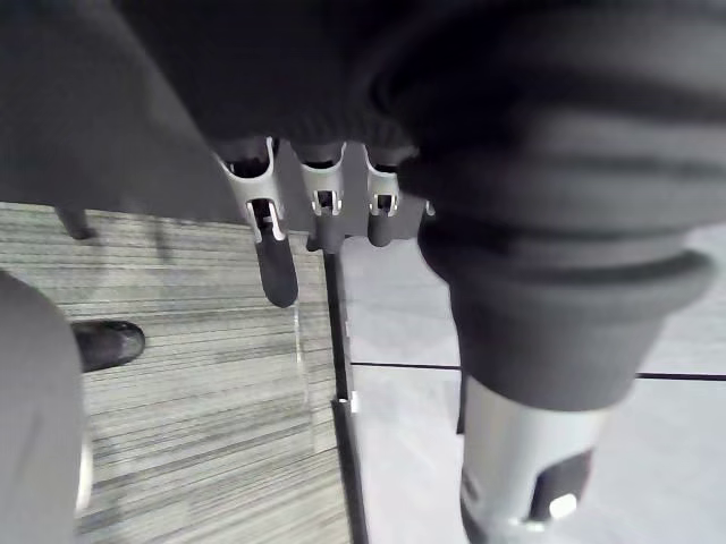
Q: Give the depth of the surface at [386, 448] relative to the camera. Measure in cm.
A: Somewhere near 64.6 centimetres.
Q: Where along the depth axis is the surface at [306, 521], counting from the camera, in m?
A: The surface at [306, 521] sits about 0.648 metres away.
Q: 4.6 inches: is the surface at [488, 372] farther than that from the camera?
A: No.
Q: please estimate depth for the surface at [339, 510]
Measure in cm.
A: Approximately 69.3 centimetres.
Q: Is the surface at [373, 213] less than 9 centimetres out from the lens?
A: No.
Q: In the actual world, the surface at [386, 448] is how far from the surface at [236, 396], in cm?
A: Looks like 29.0 centimetres.
